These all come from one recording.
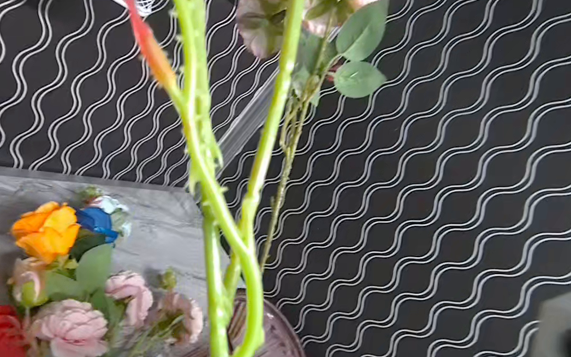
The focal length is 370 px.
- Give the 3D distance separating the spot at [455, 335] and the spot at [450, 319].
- approximately 2.4cm
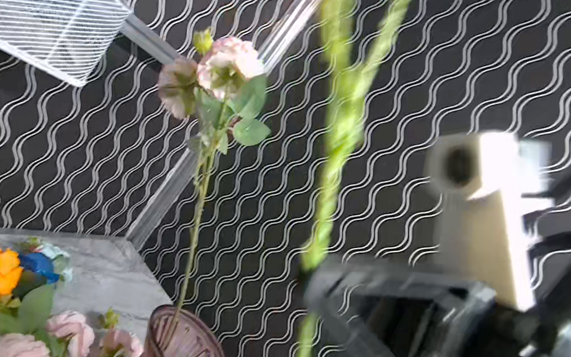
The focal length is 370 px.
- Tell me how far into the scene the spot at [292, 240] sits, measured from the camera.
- approximately 76.9cm
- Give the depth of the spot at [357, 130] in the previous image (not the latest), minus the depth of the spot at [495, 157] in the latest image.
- 52.7cm
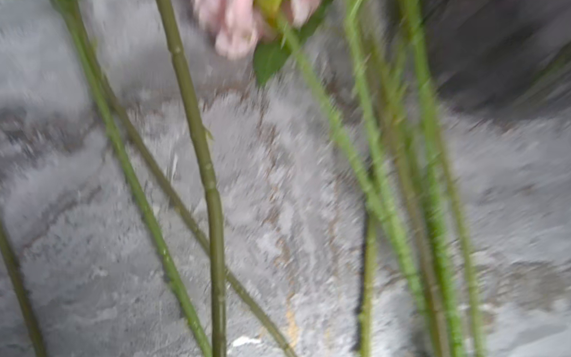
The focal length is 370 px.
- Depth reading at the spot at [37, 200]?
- approximately 17.0cm
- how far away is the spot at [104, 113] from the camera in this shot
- approximately 19.0cm
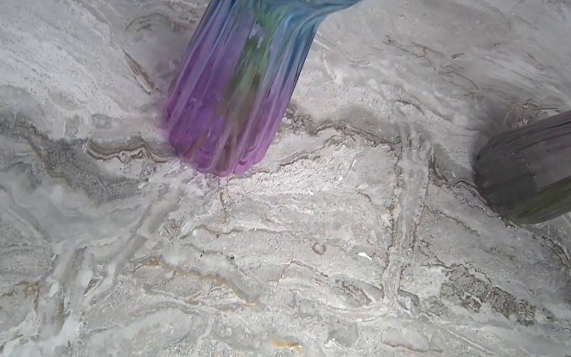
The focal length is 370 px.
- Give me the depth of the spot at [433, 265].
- approximately 41.5cm
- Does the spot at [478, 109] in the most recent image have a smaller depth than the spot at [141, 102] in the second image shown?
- yes
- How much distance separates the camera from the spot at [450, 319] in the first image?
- approximately 61.9cm
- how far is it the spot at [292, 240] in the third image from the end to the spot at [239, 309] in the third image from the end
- approximately 18.7cm
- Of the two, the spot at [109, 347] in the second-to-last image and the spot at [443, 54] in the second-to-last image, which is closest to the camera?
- the spot at [109, 347] in the second-to-last image
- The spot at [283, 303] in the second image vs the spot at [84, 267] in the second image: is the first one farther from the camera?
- yes
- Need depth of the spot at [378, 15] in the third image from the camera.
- approximately 25.0cm
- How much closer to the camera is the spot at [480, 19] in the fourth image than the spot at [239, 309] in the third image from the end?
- 19.5cm
